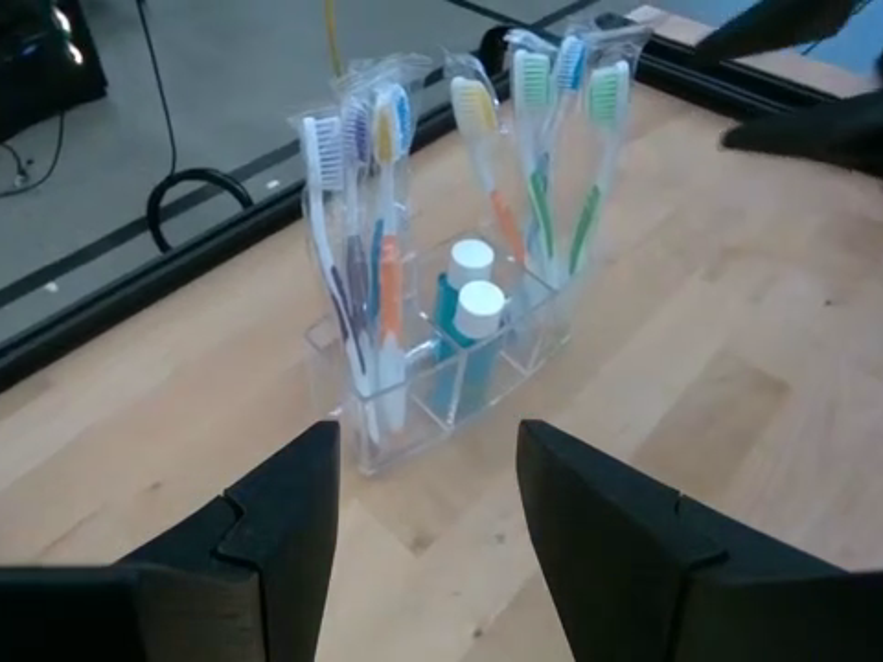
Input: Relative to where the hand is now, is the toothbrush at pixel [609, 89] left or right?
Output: right
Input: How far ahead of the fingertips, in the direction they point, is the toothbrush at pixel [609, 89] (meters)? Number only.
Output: 0.198
